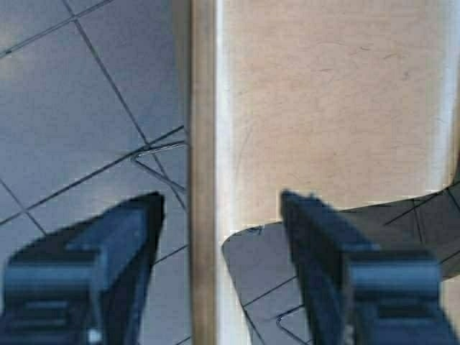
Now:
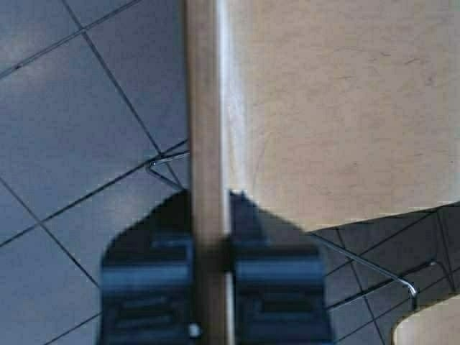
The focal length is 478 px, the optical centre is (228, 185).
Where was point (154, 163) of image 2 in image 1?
[140, 154]
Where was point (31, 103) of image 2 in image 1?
[20, 90]
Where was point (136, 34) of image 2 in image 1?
[126, 23]
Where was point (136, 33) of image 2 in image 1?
[126, 22]
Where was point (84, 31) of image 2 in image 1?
[76, 19]
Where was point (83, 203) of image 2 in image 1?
[70, 192]
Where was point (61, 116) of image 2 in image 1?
[50, 103]
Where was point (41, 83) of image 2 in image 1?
[30, 69]
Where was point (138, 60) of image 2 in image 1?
[128, 50]
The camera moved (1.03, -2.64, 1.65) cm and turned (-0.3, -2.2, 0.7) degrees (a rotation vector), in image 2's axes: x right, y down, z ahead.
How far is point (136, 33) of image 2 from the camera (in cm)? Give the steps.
In image 1: (126, 22)
Lens distortion: small
Corrected for the turn = (126, 22) rotated by (0.3, 2.2, -0.7) degrees = (143, 22)
Shift in y = 22 - 33 = -11 px
Pixels from centre = 22 - 185 = -163 px
Depth = (focal length * move down - pixels from centre * move ahead) / shift = (478 * (-2.64) - (-163) * 1.65) / (-11) = (-1261.92 - (-268.95)) / (-11) = -992.97 / (-11) = 90.3 cm
